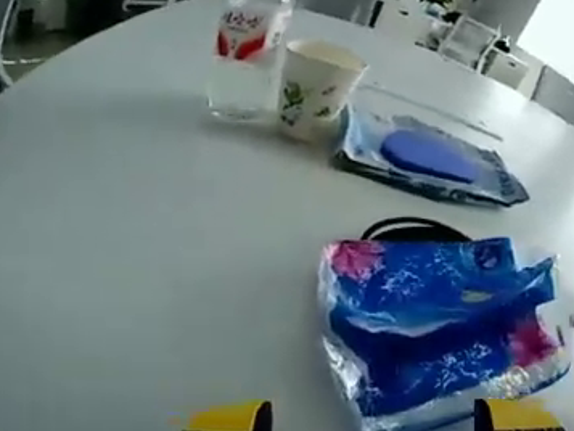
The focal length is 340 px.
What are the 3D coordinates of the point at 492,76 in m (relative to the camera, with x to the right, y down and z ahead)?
(1.908, -1.451, 2.699)

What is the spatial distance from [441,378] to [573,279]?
0.250 m

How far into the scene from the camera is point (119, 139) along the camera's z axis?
0.270 m

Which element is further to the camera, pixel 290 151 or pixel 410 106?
pixel 410 106

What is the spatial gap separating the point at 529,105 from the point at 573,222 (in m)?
0.728

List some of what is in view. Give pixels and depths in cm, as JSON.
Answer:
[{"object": "blue packet", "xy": [436, 333], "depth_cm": 13.7}, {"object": "blue disc", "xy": [431, 156], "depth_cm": 32.4}]

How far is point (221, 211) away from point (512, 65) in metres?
3.534

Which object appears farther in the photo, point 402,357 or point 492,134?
point 492,134

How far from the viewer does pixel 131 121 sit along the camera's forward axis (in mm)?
293

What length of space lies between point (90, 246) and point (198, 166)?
0.105 m

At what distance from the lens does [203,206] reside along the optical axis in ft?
0.751

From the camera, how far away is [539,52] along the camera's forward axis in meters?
2.879

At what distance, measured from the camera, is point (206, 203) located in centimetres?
23.1

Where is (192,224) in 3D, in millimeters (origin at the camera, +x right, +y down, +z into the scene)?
(-62, 5, 216)

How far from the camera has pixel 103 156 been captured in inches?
9.84

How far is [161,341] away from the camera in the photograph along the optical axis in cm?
15.6

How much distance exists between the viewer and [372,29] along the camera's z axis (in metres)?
0.904

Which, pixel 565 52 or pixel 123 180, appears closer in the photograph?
pixel 123 180
